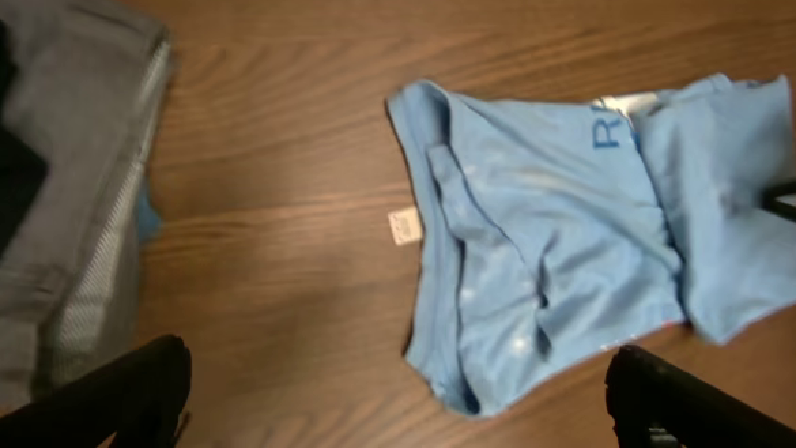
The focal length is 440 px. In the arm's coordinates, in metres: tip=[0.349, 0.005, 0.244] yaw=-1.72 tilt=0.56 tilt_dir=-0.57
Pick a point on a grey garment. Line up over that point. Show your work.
Grey garment: at (87, 41)
Spot straight below the gripper: (317, 264)
Gap right in the image ≈ -0.131 m
Gap up in the image ≈ 0.128 m
Image right, in the arm's axes = (cos(yaw), sin(yaw)) = (cos(-1.72), sin(-1.72)) = (-0.149, -0.989)
Image up, in the arm's axes = (-sin(yaw), cos(yaw)) = (0.989, -0.149)
Move = gap right × image right + gap up × image up = -0.131 × (-0.149, -0.989) + 0.128 × (0.989, -0.149) = (0.146, 0.110) m
New position = tip + move = (0.349, 0.005) + (0.146, 0.110) = (0.495, 0.115) m
Distance to move = √(0.146² + 0.110²) = 0.183 m
Lined up already (within 0.02 m)? 0.183 ≥ 0.02, so no
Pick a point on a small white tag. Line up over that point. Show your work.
Small white tag: at (404, 221)
Spot straight below the gripper: (317, 264)
Gap right in the image ≈ 0.069 m
Gap up in the image ≈ 0.034 m
Image right, in the arm's axes = (cos(yaw), sin(yaw)) = (cos(-1.72), sin(-1.72)) = (-0.149, -0.989)
Image up, in the arm's axes = (-sin(yaw), cos(yaw)) = (0.989, -0.149)
Move = gap right × image right + gap up × image up = 0.069 × (-0.149, -0.989) + 0.034 × (0.989, -0.149) = (0.023, -0.073) m
New position = tip + move = (0.349, 0.005) + (0.023, -0.073) = (0.372, -0.068) m
Distance to move = √(0.023² + (-0.073)²) = 0.077 m
Lined up already (within 0.02 m)? 0.077 ≥ 0.02, so no
